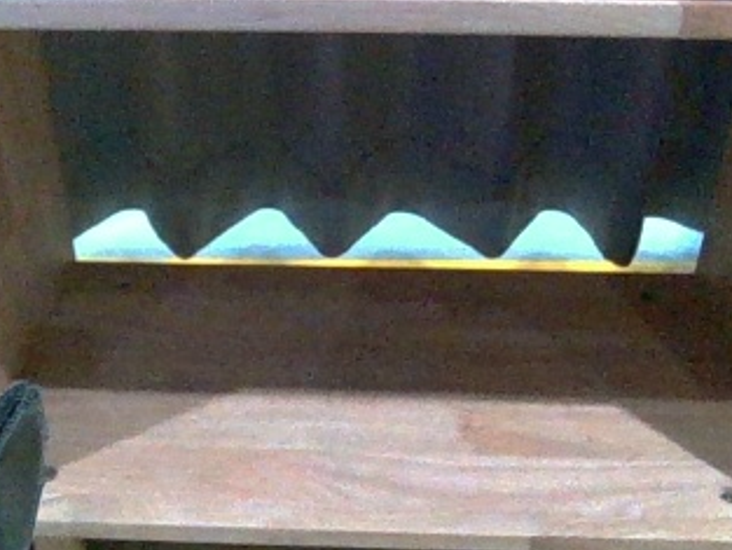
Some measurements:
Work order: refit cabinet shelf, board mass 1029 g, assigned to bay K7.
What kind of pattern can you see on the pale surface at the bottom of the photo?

It has a streaky wood grain in pinkish and tan tones.

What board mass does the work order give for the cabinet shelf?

The work order gives a board mass of 1029 g.

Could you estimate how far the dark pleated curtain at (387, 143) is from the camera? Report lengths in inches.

33

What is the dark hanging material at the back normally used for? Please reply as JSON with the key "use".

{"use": "covering an opening and blocking light or the view"}

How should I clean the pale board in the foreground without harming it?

Wipe it gently with a slightly damp cloth and dry it straight away, so that moisture doesn't soak in.

